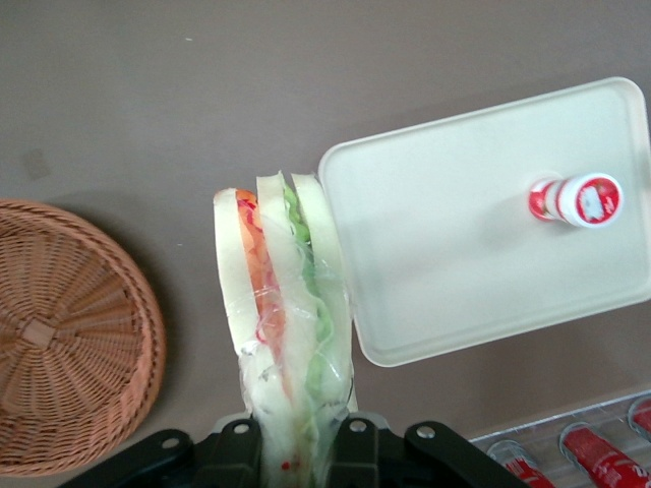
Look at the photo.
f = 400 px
<question>What's the straight distance from the point at (412, 41) over to the sandwich at pixel (285, 326) in metres? If it isn't there, say "missing".</question>
<answer>About 0.404 meters</answer>
